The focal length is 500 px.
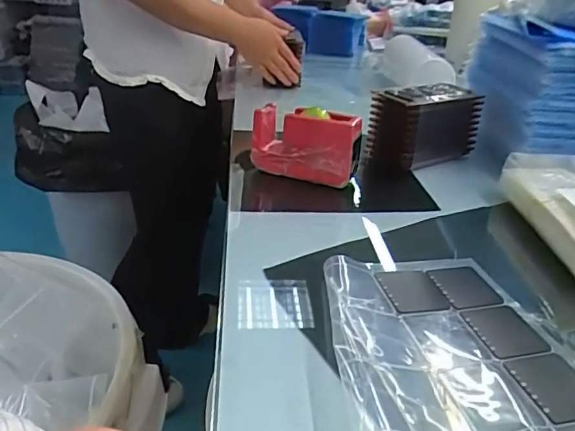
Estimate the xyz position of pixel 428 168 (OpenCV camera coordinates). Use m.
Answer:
(0.195, -0.066, 0.695)

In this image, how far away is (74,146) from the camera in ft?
4.119

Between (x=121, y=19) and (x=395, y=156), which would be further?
(x=121, y=19)

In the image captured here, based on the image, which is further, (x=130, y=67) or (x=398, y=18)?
(x=398, y=18)

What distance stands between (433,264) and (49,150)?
1116 millimetres

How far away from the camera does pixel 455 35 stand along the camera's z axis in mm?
1367

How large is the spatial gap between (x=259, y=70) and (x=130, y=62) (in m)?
0.251

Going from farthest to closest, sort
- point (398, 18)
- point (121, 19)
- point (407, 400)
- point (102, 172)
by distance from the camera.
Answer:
point (398, 18) → point (102, 172) → point (121, 19) → point (407, 400)

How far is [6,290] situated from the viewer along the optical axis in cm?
74.2

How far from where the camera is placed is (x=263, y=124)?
2.047ft

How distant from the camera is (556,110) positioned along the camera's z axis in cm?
60.4

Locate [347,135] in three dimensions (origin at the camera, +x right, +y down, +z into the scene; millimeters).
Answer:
(72, -96, 601)

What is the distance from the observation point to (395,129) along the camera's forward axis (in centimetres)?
67.7

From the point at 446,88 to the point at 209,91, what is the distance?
0.605 metres

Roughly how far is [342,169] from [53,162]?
0.977 metres

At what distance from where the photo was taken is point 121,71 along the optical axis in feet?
3.096

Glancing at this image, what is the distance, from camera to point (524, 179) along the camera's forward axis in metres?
0.567

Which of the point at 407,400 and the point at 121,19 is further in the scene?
the point at 121,19

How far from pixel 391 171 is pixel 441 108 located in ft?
0.353

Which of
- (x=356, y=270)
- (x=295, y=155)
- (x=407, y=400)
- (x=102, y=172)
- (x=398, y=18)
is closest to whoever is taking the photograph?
(x=407, y=400)

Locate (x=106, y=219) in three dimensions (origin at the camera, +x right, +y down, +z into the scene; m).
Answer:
(-0.486, 0.010, 1.342)

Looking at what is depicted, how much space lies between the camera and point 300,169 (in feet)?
2.066

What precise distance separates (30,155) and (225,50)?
59.9 centimetres
